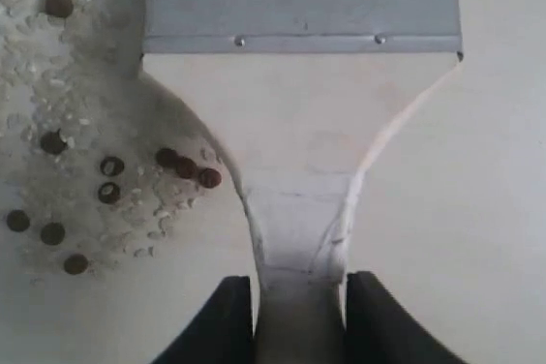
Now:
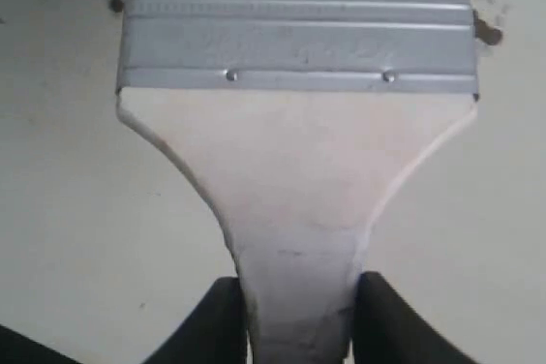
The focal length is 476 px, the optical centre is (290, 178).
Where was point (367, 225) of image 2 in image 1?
moved
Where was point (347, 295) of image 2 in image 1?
moved
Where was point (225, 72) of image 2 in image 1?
moved
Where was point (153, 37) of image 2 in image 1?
moved
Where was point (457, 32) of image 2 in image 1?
moved
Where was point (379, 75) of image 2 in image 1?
moved
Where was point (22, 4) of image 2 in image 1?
out of view
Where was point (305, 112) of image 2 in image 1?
moved
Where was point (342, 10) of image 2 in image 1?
moved
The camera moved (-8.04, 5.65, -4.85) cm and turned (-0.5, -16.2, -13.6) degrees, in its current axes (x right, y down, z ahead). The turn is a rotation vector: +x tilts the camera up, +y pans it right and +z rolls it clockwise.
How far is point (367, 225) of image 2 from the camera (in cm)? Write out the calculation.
In image 1: it moved, so can't triangulate
Depth by eye ≈ 9.2 cm
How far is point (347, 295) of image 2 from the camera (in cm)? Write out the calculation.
In image 1: it moved, so can't triangulate
Depth by eye ≈ 9.3 cm
